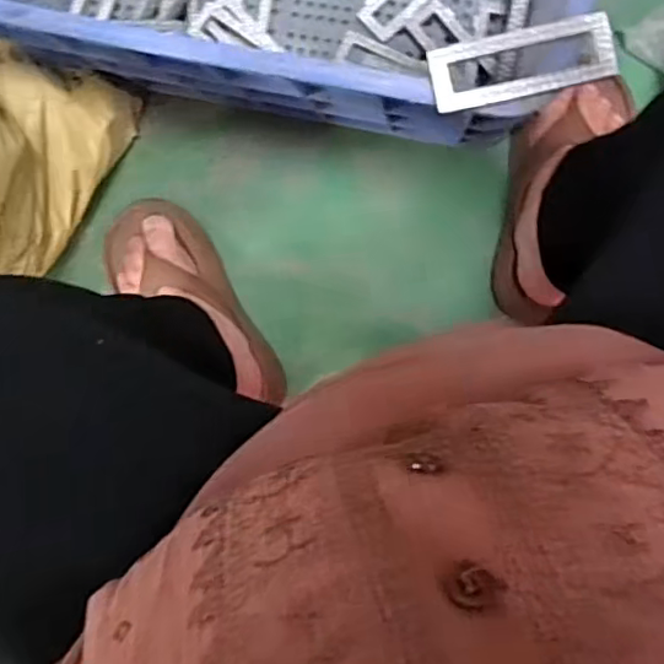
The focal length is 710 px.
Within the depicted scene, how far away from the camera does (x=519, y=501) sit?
203 millimetres

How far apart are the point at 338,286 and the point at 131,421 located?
0.401 metres

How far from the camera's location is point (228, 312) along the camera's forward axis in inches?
28.97

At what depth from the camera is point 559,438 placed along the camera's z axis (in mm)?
218

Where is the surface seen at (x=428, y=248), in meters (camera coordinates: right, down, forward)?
(0.107, -0.097, 0.789)

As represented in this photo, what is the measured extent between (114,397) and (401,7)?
1.623 ft

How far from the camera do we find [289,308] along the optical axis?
0.811 meters

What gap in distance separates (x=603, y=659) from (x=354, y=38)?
0.647 meters

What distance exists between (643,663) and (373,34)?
645 mm

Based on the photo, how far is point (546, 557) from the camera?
0.634 ft

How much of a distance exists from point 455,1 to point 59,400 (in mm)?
544

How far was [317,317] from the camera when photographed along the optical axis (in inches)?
32.14

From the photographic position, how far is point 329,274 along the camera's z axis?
2.643ft

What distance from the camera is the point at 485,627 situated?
190 millimetres

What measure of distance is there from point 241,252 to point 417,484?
60.4cm

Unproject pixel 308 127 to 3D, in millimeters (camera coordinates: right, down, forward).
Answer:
(-26, -227, 753)

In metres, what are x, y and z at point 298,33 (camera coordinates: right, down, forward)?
(-0.036, -0.320, 0.717)

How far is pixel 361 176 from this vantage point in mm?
769
